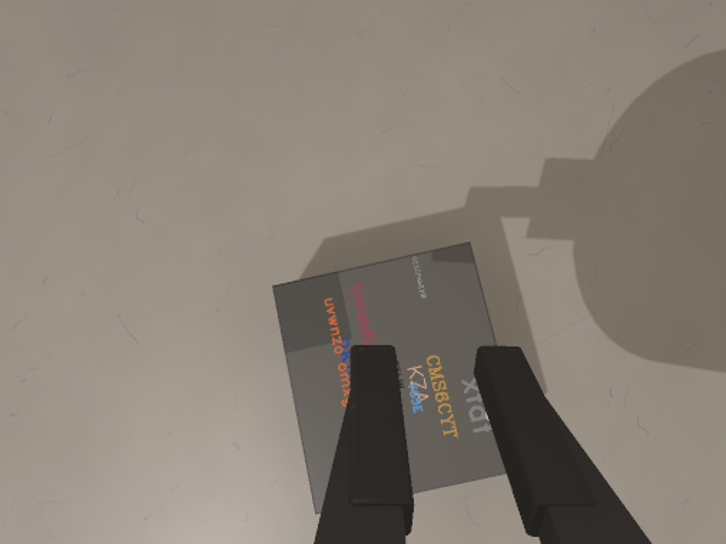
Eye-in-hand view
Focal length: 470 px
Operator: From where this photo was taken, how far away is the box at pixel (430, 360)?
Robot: The camera is separated from the box at pixel (430, 360) by 16.5 cm.
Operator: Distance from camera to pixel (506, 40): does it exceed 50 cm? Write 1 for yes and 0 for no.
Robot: 0
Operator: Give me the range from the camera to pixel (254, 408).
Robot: The estimated depth of pixel (254, 408) from the camera is 20.2 cm.
